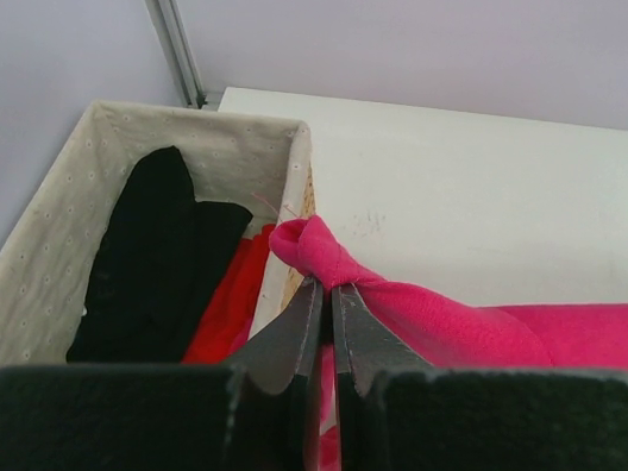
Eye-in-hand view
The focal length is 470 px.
the point at [542, 230] ↔ the point at [458, 258] distance (centimetres):
13.1
deeper of the point at [251, 314] and the point at [376, 300]:
point at [251, 314]
the point at [565, 322] vs the point at [542, 230] farther:
point at [542, 230]
est. distance the point at [565, 322] to the point at [127, 200] (centimetres):
51.7
the point at [127, 200] observed depth (centimetres):
56.6
estimated depth of the point at [39, 76] (centimetres):
46.7
measured depth of the point at [458, 258] (centimetres):
60.9
d(the point at [251, 314], the point at [39, 76]) (centimetres):
31.6
